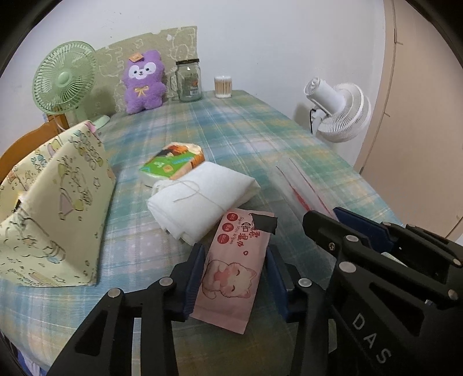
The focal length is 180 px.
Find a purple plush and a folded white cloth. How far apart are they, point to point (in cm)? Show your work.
Purple plush: pixel (145, 81), depth ≈ 39.0 cm
Folded white cloth: pixel (200, 200), depth ≈ 14.5 cm
Difference in the image plane ≈ 42.9 cm
Depth difference = 39.0 - 14.5 = 24.5 cm
Total distance = √(difference in the image plane² + depth difference²) = √(42.9² + 24.5²) = 49.4 cm
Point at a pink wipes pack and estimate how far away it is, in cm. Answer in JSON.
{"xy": [237, 254], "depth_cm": 11.6}
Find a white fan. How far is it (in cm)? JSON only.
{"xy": [341, 110], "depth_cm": 52.0}
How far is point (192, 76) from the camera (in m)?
0.415
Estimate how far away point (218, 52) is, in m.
0.460
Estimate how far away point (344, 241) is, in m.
0.071
